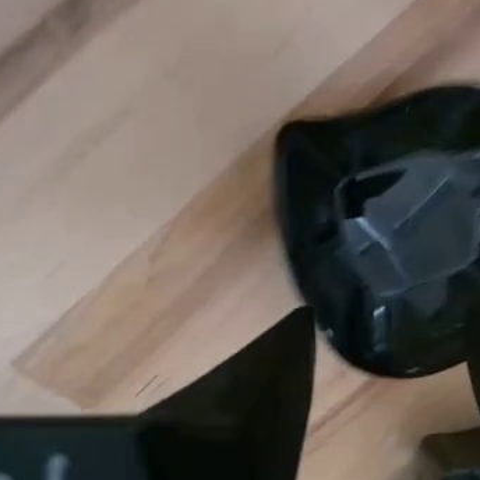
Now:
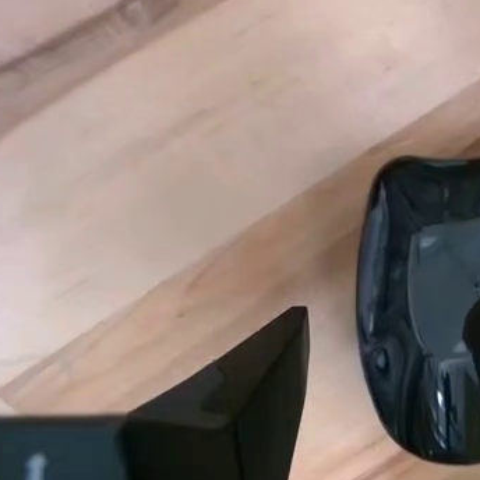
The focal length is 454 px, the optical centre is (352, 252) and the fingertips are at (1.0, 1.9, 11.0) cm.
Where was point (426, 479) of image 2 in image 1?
[399, 397]
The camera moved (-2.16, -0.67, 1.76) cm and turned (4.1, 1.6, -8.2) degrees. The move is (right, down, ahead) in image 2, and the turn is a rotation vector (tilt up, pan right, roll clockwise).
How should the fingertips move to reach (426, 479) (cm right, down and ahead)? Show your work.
In image 1: (399, 397)
Lens distortion: small
With the camera's turn undone = (399, 397) rotated by (-4.1, -1.6, 8.2) degrees = (363, 438)
Shift in x = 363 - 426 = -63 px
Pixels from centre = 363 - 352 = 11 px
Depth = (focal length · move right - pixels from centre · move ahead) / shift = (454 · (-2.16) - 11 · 1.76) / (-63) = (-980.64 - 19.36) / (-63) = -1000 / (-63) = 15.9 cm
Right of the camera = (x - centre x) · depth / focal length = (426 - 352) · 15.9 / 454 = 2.6 cm
Down from the camera = (y - centre y) · depth / focal length = (479 - 252) · 15.9 / 454 = 8.0 cm
Offset = (right, down, depth) - fingertips = (2.6, 8.0, 15.9) - (1.0, 1.9, 11.0) = (1.6, 6.1, 4.9) cm
Between the fingers? no
